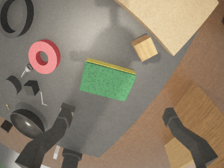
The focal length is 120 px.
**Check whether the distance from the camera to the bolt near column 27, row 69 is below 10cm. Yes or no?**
No

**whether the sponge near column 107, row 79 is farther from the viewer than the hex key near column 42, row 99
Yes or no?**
No

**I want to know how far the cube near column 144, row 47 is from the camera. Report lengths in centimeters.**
18.8

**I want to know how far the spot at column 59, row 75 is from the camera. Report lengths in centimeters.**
24.9

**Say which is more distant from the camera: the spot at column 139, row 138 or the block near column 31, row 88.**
spot at column 139, row 138

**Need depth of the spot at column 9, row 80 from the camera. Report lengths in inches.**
9.0

